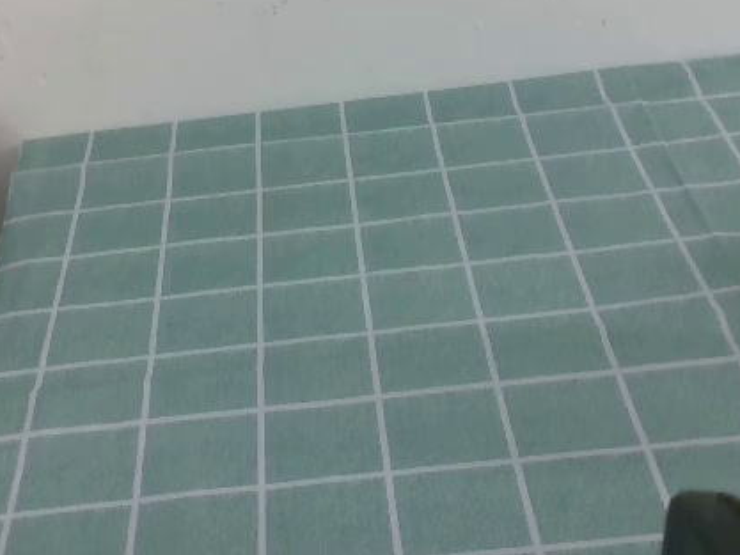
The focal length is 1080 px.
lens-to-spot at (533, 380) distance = 438 millimeters
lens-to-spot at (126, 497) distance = 405 millimeters
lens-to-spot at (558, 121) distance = 600 millimeters
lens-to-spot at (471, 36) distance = 624 millimeters
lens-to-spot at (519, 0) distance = 614 millimeters
